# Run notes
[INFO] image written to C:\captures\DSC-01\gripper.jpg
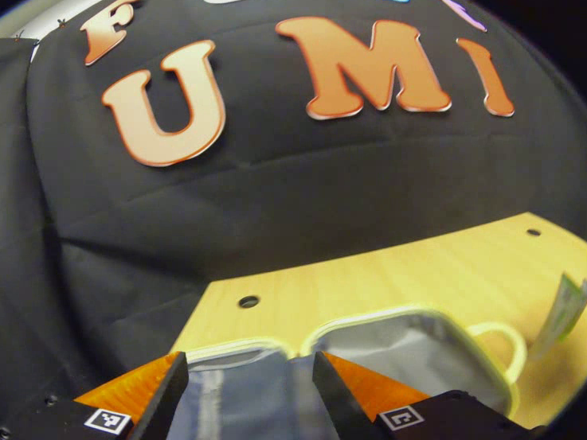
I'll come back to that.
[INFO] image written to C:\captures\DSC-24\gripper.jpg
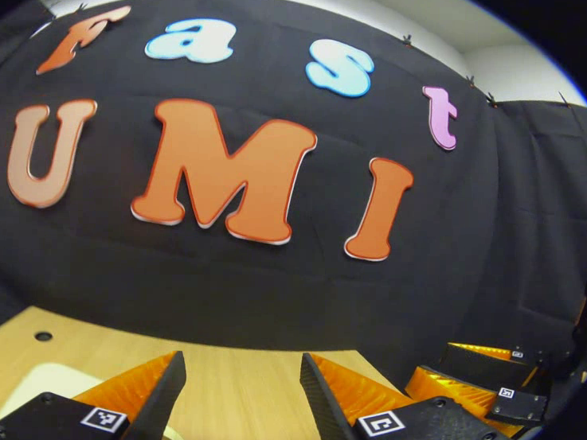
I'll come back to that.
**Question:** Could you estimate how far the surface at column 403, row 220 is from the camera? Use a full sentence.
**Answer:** In this image, the depth of the surface at column 403, row 220 is roughly 72.5 cm.

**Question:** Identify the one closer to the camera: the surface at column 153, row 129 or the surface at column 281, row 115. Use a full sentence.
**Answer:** Checking the surface at column 153, row 129 against the surface at column 281, row 115, the one with less depth is the surface at column 153, row 129.

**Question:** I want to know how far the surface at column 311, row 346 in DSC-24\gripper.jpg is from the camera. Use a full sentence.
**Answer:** Measured from the camera, the surface at column 311, row 346 in DSC-24\gripper.jpg is 71.9 cm away.

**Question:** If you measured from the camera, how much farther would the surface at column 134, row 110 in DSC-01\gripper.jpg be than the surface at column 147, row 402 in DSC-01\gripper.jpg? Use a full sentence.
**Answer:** From the viewpoint, the surface at column 134, row 110 in DSC-01\gripper.jpg is farther than the surface at column 147, row 402 in DSC-01\gripper.jpg by approximately 43.3 cm.

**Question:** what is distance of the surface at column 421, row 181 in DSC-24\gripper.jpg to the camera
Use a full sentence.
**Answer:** The image puts the surface at column 421, row 181 in DSC-24\gripper.jpg at a depth of 73.2 cm.

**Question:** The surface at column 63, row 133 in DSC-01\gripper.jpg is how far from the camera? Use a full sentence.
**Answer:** Measured from the camera, the surface at column 63, row 133 in DSC-01\gripper.jpg is 49.0 cm away.

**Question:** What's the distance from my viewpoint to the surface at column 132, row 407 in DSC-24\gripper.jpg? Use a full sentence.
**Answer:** In camera coordinates, the surface at column 132, row 407 in DSC-24\gripper.jpg has a depth of 6.1 cm.

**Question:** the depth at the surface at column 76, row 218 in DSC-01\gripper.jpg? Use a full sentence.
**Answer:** The depth at the surface at column 76, row 218 in DSC-01\gripper.jpg is 59.2 cm.

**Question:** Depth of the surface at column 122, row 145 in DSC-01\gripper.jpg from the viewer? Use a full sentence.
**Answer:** In camera coordinates, the surface at column 122, row 145 in DSC-01\gripper.jpg has a depth of 53.6 cm.

